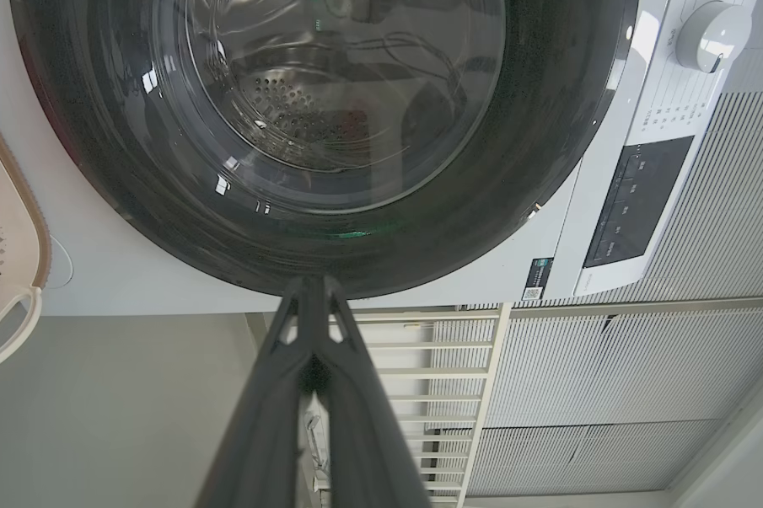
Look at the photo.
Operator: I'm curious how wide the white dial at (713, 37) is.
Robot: Around 0.051 m.
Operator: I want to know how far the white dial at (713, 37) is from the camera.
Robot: Around 0.323 m.
